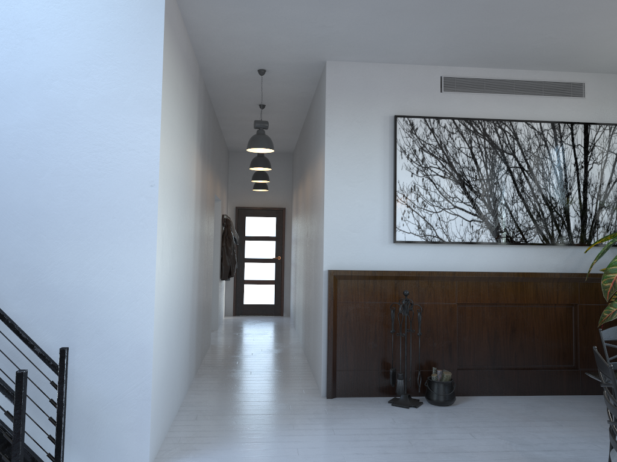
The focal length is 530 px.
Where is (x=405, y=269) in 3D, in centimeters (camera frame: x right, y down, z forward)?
(96, 59, 529)

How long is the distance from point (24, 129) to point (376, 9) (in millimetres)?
2691

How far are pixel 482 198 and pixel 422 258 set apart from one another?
0.86m

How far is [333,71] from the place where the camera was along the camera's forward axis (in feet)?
17.6

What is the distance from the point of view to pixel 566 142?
549cm

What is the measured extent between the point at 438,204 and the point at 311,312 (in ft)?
6.59

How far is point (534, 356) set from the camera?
5364mm

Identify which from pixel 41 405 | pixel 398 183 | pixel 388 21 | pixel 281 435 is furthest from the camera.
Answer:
pixel 398 183

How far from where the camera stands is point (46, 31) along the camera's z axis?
11.6ft

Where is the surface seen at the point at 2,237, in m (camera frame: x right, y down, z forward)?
(-1.97, 0.18, 3.43)

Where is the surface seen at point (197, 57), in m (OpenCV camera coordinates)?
(-1.10, -1.52, 5.32)

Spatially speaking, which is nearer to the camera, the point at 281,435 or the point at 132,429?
the point at 132,429

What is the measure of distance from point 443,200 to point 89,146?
3.34 metres

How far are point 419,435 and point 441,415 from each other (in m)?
0.59

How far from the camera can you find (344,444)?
3933 millimetres

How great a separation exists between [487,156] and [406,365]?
7.30 ft

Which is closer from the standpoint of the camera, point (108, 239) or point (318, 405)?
point (108, 239)

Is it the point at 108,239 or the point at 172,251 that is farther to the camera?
the point at 172,251

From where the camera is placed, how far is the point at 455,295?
5284 mm

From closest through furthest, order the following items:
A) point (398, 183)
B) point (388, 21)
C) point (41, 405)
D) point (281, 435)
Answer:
point (41, 405)
point (281, 435)
point (388, 21)
point (398, 183)

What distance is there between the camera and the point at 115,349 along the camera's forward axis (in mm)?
3453

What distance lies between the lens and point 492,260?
538 centimetres

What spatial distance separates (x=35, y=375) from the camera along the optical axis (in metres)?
3.40
